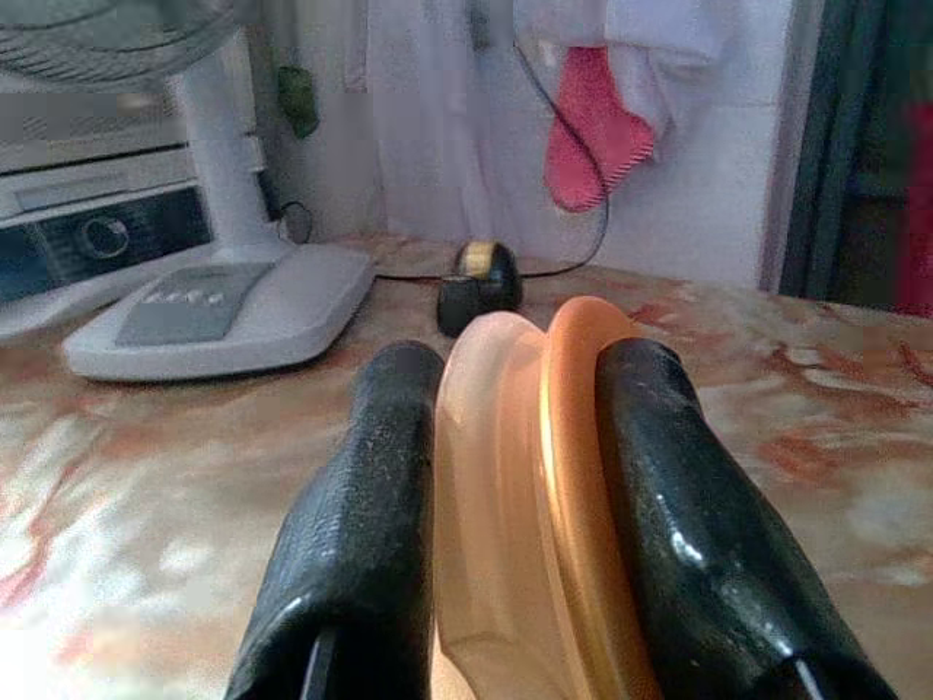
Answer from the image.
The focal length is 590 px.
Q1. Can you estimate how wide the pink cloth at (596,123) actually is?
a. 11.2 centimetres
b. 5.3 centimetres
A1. a. 11.2 centimetres

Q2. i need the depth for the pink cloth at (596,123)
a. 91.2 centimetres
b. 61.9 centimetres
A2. b. 61.9 centimetres

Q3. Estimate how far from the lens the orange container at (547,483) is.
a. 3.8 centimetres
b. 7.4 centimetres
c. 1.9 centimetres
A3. b. 7.4 centimetres

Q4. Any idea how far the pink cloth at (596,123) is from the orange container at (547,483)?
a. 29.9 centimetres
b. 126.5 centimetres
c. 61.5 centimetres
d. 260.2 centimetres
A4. c. 61.5 centimetres

